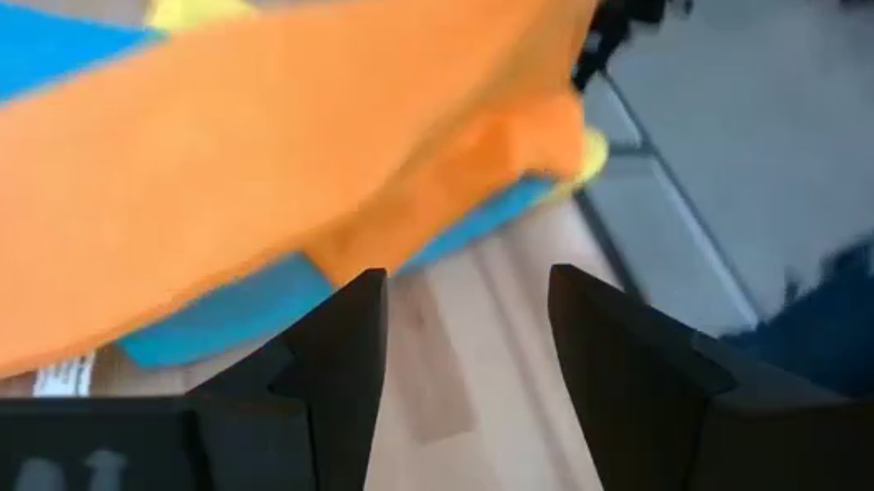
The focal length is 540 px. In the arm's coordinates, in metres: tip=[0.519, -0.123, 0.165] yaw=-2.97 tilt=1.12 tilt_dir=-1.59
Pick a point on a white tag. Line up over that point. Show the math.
White tag: pixel (62, 381)
Going straight down, the gripper lands at: (298, 488)
Gap right in the picture ≈ -0.099 m
Gap up in the picture ≈ 0.026 m
Picture right, in the arm's axes = (cos(yaw), sin(yaw)) = (cos(-2.97), sin(-2.97)) = (-0.985, -0.171)
Picture up, in the arm's axes = (-sin(yaw), cos(yaw)) = (0.171, -0.985)
Move = gap right × picture right + gap up × picture up = -0.099 × (-0.985, -0.171) + 0.026 × (0.171, -0.985) = (0.102, -0.009) m
Goal = tip + move = (0.519, -0.123) + (0.102, -0.009) = (0.621, -0.132) m
Length of the move = √(0.102² + (-0.009)²) = 0.102 m
Lined up before moving (within 0.02 m)? 0.102 ≥ 0.02, so no
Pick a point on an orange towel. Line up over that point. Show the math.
Orange towel: pixel (117, 192)
Going straight down, the gripper lands at: (298, 488)
Gap right in the picture ≈ -0.096 m
Gap up in the picture ≈ 0.082 m
Picture right, in the arm's axes = (cos(yaw), sin(yaw)) = (cos(-2.97), sin(-2.97)) = (-0.985, -0.171)
Picture up, in the arm's axes = (-sin(yaw), cos(yaw)) = (0.171, -0.985)
Move = gap right × picture right + gap up × picture up = -0.096 × (-0.985, -0.171) + 0.082 × (0.171, -0.985) = (0.109, -0.064) m
Goal = tip + move = (0.519, -0.123) + (0.109, -0.064) = (0.628, -0.187) m
Length of the move = √(0.109² + (-0.064)²) = 0.126 m
Lined up before moving (within 0.02 m)? 0.126 ≥ 0.02, so no
